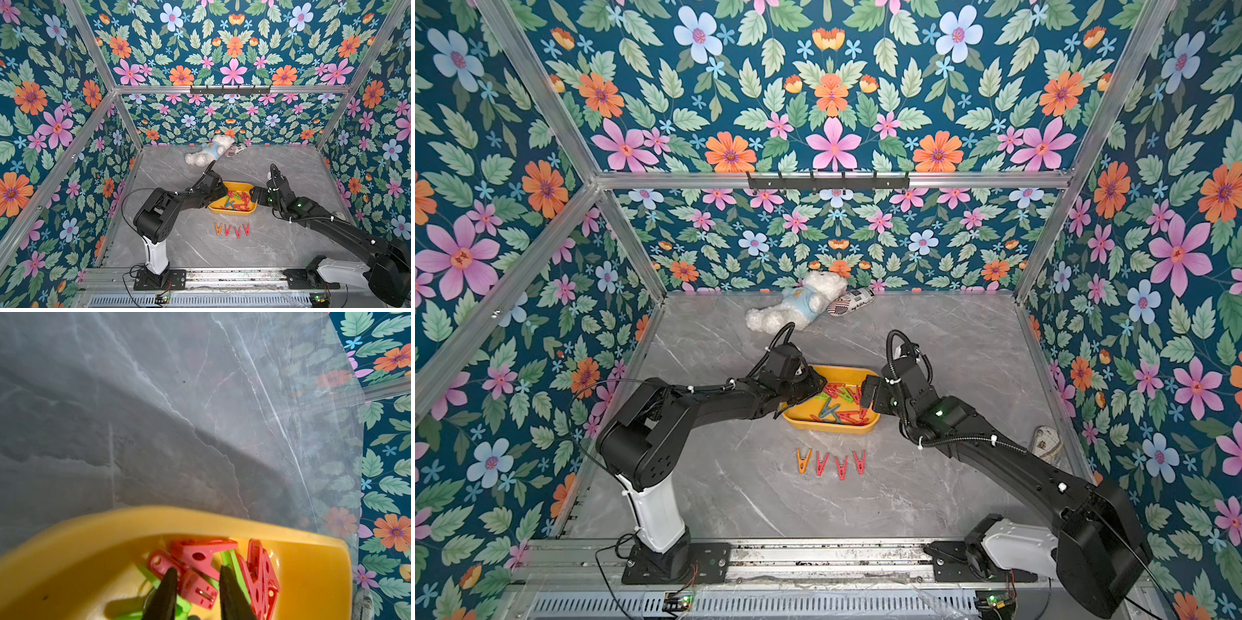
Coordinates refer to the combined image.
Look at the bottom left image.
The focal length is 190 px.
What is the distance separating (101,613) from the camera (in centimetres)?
8.9

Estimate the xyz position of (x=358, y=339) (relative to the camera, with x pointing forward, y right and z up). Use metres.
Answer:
(0.405, 0.322, 0.250)

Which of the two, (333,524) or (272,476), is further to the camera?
(333,524)

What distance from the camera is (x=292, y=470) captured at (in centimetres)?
23.7

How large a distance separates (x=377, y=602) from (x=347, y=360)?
0.59 m

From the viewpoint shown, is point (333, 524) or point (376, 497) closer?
point (333, 524)

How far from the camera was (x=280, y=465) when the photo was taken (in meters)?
0.22

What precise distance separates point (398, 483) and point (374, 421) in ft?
0.57

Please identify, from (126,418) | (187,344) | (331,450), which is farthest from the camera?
(331,450)

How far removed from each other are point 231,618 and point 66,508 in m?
0.08

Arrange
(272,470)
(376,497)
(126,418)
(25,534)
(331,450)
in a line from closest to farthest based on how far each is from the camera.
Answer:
(25,534), (126,418), (272,470), (331,450), (376,497)

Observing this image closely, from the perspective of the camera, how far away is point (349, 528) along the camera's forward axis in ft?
1.41

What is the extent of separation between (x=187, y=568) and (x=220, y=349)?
0.507 ft

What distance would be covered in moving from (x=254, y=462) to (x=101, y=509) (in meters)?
0.14

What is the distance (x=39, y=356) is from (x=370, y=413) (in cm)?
74.8

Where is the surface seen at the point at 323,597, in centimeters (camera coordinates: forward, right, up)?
(16.2, 10.3, -10.9)

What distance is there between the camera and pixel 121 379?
0.333 ft

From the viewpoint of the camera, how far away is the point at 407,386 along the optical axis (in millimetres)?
511

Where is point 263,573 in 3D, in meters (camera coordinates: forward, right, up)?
(0.165, 0.051, -0.091)

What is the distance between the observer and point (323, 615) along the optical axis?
0.16 metres

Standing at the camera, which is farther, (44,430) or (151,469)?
(151,469)

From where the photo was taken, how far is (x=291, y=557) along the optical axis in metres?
0.18

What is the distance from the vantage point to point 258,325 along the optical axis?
0.624 ft
